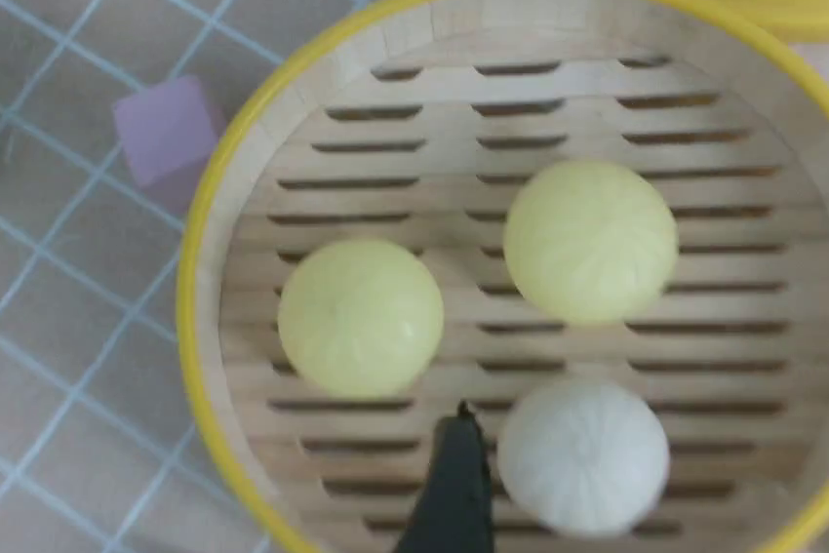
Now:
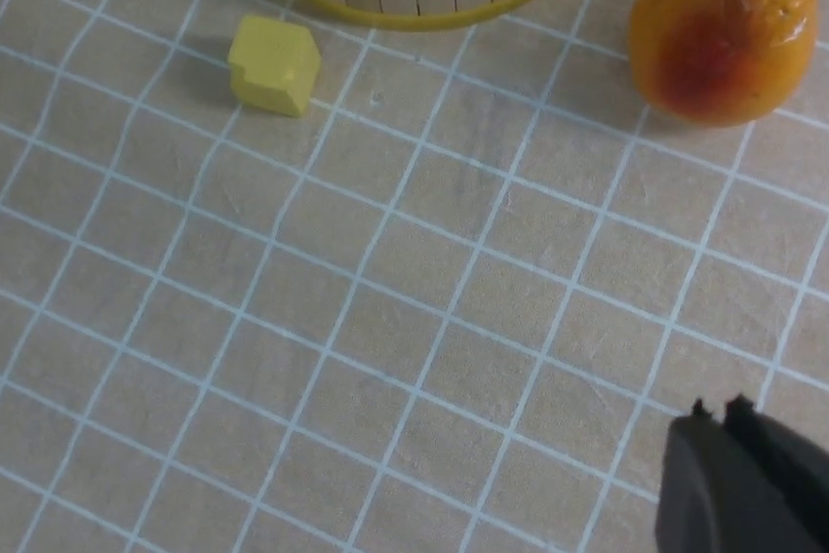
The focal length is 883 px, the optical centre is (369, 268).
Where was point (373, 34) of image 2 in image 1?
out of view
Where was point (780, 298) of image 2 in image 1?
out of view
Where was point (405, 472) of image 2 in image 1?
out of view
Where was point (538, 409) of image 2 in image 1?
out of view
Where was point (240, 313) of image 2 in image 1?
out of view
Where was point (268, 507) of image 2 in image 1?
out of view
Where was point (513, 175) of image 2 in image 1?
out of view
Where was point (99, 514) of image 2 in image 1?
out of view
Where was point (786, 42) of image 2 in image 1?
out of view
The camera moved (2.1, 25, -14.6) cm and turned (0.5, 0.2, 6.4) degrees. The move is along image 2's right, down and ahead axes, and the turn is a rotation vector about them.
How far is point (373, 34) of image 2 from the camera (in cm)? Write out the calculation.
Match in image 1: out of view, so can't triangulate
Estimated depth ~ 46.6 cm
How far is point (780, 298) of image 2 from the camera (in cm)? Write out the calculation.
Match in image 1: out of view, so can't triangulate
Estimated depth ~ 41.2 cm
